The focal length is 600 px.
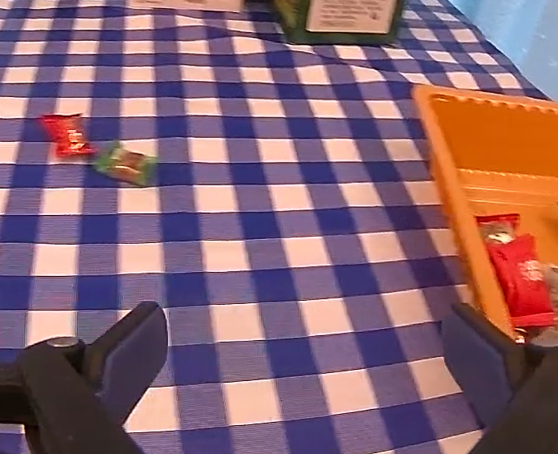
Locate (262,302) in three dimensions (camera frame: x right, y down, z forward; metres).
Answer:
(-0.010, 0.047, 0.373)

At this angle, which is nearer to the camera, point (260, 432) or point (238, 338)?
point (260, 432)

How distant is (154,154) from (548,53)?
80.4 cm

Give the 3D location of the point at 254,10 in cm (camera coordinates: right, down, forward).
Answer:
(-2.9, -25.1, 66.4)

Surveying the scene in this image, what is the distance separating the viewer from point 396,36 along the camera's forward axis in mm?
636

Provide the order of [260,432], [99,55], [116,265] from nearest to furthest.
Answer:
1. [260,432]
2. [116,265]
3. [99,55]

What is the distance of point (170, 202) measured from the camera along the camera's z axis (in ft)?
1.391

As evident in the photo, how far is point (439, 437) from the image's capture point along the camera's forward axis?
31.7 cm

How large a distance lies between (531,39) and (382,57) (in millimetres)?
499

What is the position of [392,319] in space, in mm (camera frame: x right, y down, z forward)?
(72, 60, 376)

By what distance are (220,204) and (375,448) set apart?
20.5 centimetres

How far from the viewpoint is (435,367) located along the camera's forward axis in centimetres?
35.3

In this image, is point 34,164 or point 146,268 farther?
point 34,164

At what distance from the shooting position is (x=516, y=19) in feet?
3.059

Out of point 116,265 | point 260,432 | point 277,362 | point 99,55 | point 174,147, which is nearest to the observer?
point 260,432

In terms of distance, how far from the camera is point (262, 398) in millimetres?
324

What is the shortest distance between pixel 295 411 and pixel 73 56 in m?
0.400

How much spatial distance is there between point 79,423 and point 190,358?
0.873 feet

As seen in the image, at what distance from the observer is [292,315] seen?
1.208ft

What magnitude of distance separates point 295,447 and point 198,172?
0.226 meters

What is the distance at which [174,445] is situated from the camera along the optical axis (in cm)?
29.6

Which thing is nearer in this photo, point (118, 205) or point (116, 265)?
point (116, 265)

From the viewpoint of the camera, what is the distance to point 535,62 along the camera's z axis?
97.8cm
